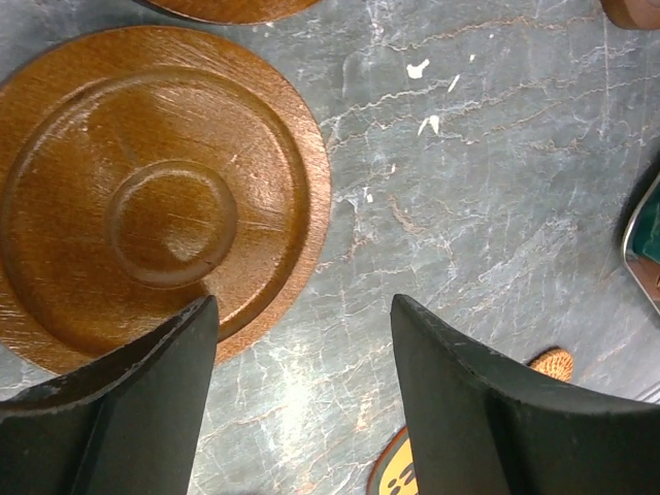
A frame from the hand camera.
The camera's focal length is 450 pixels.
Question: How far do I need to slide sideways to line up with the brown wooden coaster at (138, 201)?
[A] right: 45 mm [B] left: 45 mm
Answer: [B]

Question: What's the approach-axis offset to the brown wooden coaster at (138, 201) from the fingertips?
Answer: 9 mm

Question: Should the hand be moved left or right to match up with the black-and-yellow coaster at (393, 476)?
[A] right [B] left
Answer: [A]

